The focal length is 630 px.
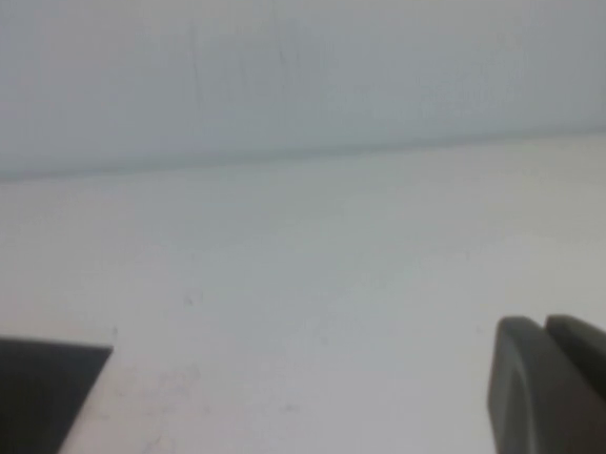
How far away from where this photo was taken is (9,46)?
0.684m

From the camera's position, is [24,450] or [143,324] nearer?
[24,450]

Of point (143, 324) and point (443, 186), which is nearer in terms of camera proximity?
point (143, 324)

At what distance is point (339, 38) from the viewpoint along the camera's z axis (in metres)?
0.681

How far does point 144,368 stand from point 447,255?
0.811 feet

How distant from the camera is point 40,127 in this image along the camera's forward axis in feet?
2.392

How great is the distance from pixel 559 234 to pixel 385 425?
0.257 m

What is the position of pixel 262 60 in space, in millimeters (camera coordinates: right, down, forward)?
(-44, -181, 692)

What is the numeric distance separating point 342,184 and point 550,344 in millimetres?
549

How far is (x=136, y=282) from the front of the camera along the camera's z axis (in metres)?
0.510

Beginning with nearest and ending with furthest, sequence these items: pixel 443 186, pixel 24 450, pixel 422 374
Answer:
pixel 24 450 → pixel 422 374 → pixel 443 186

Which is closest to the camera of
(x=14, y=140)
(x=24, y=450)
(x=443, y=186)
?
(x=24, y=450)

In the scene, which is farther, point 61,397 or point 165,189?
point 165,189

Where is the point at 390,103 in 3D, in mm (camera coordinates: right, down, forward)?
(99, -139, 717)

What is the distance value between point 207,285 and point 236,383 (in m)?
0.121

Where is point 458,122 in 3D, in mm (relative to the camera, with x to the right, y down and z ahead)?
(176, -119, 728)

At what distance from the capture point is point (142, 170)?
735 mm

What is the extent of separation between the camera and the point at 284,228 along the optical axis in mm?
572

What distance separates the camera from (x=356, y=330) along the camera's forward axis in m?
0.429

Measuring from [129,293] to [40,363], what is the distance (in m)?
0.148

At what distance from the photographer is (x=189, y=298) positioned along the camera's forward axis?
18.93 inches

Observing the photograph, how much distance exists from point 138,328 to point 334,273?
0.504 feet

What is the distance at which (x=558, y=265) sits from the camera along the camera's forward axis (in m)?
0.480
